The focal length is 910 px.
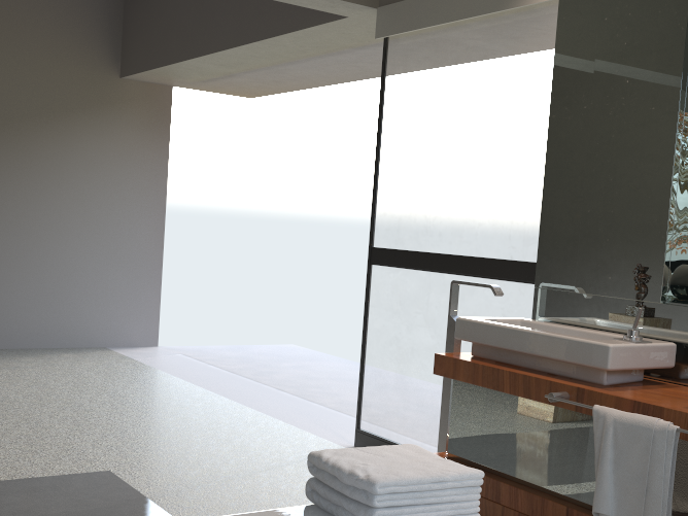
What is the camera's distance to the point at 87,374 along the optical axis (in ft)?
21.3

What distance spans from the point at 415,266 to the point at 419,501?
8.52 feet

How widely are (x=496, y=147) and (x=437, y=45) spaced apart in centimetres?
438

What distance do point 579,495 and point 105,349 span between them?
5.47 meters

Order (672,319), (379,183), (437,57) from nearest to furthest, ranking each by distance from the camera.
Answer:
1. (672,319)
2. (379,183)
3. (437,57)

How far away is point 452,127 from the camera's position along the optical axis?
276 inches

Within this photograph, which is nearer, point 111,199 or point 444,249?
point 444,249

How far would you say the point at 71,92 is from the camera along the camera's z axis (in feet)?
24.8

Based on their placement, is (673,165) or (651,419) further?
(673,165)

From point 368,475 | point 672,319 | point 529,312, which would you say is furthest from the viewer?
point 529,312

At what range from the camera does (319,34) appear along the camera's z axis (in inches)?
216

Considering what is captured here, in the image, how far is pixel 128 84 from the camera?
7829 mm

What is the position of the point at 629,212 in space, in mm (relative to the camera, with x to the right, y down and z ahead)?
(1052, -166, 3405)

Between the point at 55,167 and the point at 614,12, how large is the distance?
526 cm

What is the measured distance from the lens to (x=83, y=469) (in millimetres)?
4089

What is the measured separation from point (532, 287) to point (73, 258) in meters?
3.85

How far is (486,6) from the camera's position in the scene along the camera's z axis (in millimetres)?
4110

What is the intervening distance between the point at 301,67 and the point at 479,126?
137 cm

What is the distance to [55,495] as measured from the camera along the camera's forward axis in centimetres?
367

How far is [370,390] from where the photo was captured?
11.4 metres

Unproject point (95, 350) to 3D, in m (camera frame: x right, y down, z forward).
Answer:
(-2.10, 0.78, 7.62)

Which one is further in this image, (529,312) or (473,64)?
(473,64)

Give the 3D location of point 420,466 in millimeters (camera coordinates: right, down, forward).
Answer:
(179, 486, 2122)
